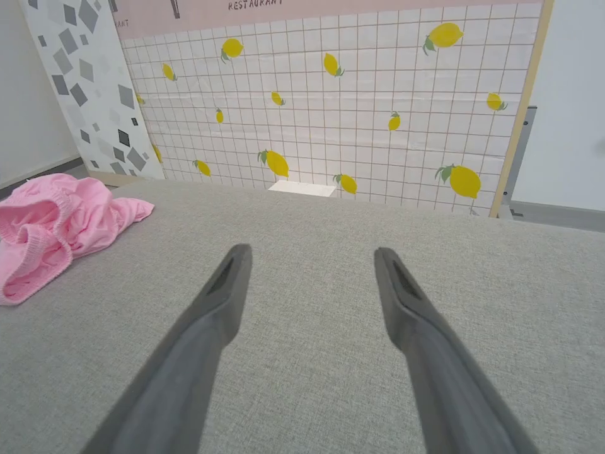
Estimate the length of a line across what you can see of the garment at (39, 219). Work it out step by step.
Real size ≈ 10.9 cm
Endpoints: (19, 187), (69, 265)
Size in pixels = √((69 − 19)² + (265 − 187)²) = 93 px
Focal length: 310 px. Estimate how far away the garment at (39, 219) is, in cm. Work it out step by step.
Distance = focal length × real size ÷ size in pixels = 310 × 10.9 ÷ 93 = 36.3 cm
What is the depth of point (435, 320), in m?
0.079
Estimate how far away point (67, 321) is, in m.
0.293
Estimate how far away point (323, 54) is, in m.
0.828
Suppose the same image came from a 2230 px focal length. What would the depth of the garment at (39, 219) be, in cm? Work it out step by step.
Distance = focal length × real size ÷ size in pixels = 2230 × 10.9 ÷ 93 = 261.4 cm
